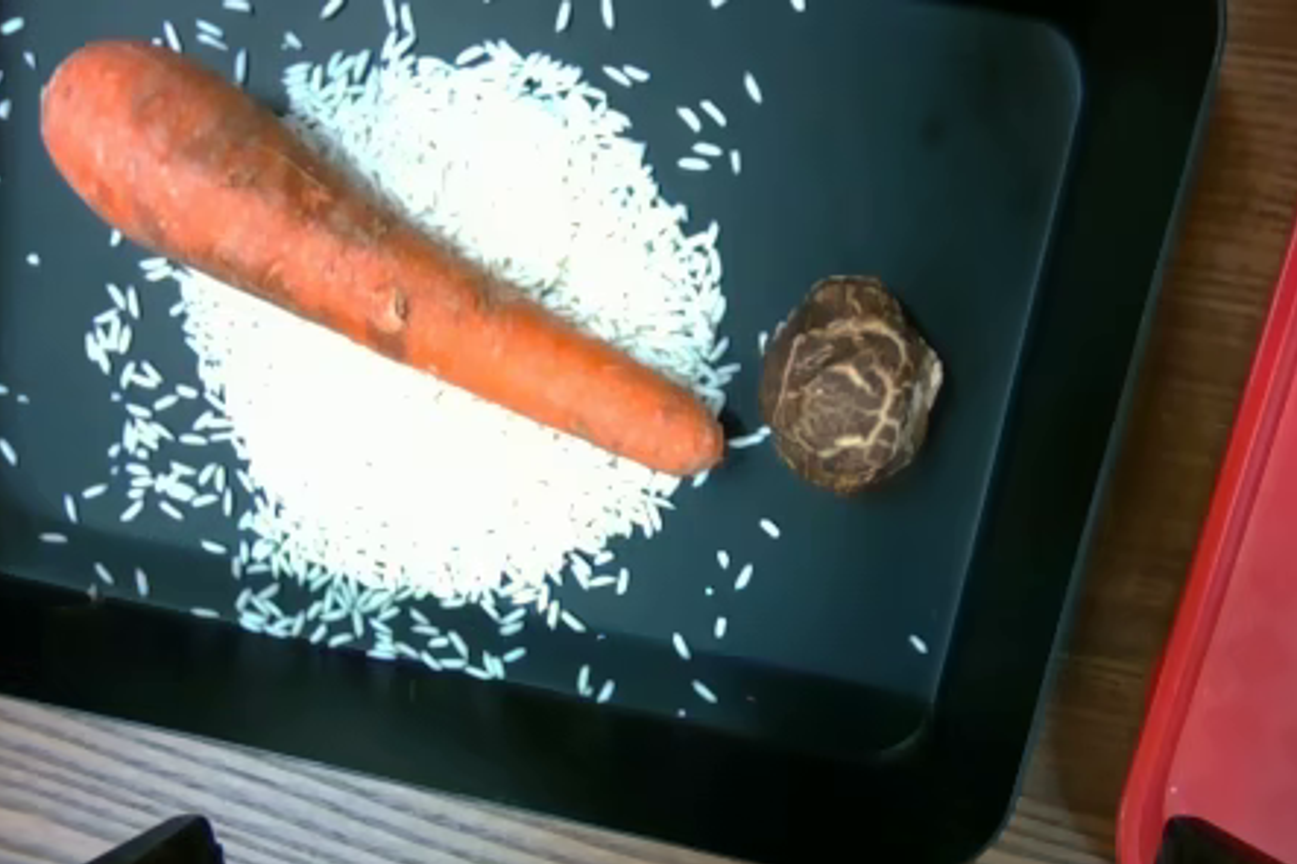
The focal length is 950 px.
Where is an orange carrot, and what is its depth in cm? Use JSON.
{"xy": [177, 156], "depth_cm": 17.5}
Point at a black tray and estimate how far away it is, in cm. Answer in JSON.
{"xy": [976, 136], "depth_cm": 19.7}
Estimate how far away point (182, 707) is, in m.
0.205
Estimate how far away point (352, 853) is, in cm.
24.5
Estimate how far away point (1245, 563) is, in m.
0.209
